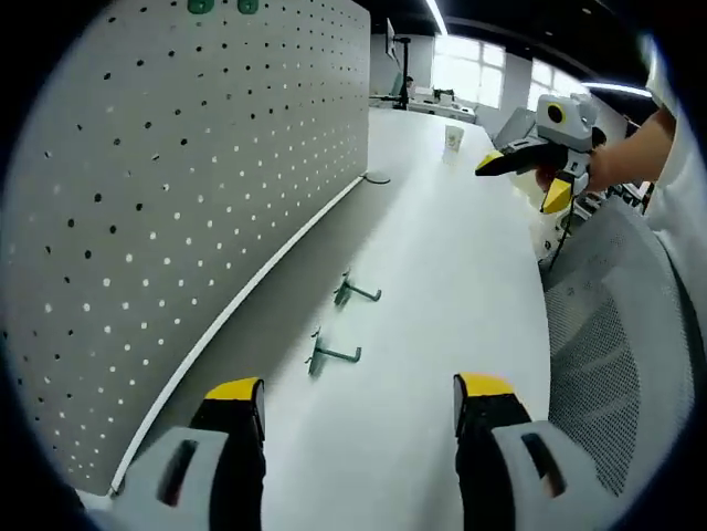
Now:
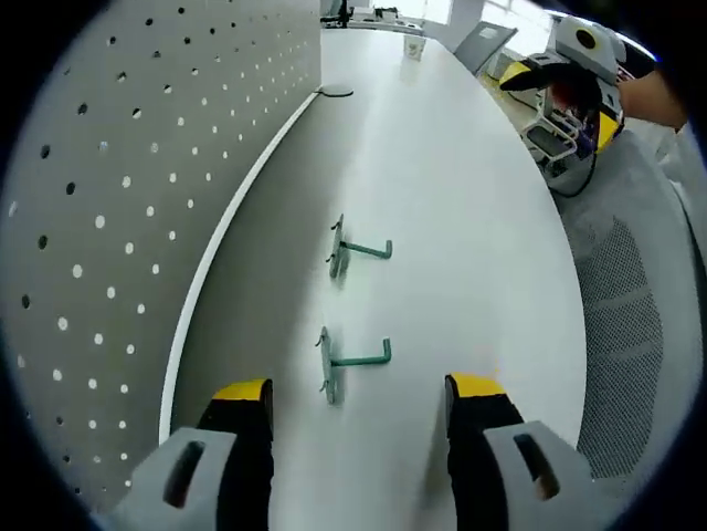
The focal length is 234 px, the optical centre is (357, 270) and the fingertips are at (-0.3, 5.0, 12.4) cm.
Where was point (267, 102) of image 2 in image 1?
[309, 172]
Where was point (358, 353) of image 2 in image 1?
[338, 350]
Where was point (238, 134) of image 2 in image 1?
[277, 205]
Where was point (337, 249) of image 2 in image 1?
[343, 287]
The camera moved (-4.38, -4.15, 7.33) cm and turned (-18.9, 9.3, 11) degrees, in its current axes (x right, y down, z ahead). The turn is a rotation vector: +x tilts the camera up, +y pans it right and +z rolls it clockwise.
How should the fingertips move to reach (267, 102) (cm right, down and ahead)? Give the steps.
Match in image 1: (309, 172)
Lens distortion: too large to triangulate
Estimated depth: about 17.7 cm
Right of the camera: about -9.0 cm
Down from the camera: about -16.9 cm
From the fingertips = (right, down, depth) - fingertips = (-9.0, -16.9, 17.7) - (-0.3, 5.0, 12.4) = (-8.7, -21.9, 5.3) cm
Between the fingers? no
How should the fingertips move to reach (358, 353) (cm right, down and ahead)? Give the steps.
Match in image 1: (338, 350)
Lens distortion: small
With the camera's turn undone = (338, 350) rotated by (18.9, -9.3, -11) degrees = (309, 277)
Parallax in y = 277 - 353 = -76 px
Pixels from centre = 277 - 270 = 7 px
Depth = (focal length * move down - pixels from centre * move ahead) / parallax = (234 * (-4.15) - 7 * 7.33) / (-76) = (-971.1 - 51.31) / (-76) = -1022.41 / (-76) = 13.5 cm
Right of the camera: about 0.1 cm
Down from the camera: about 4.9 cm
From the fingertips = (right, down, depth) - fingertips = (0.1, 4.9, 13.5) - (-0.3, 5.0, 12.4) = (0.4, -0.1, 1.1) cm
Between the fingers? maybe
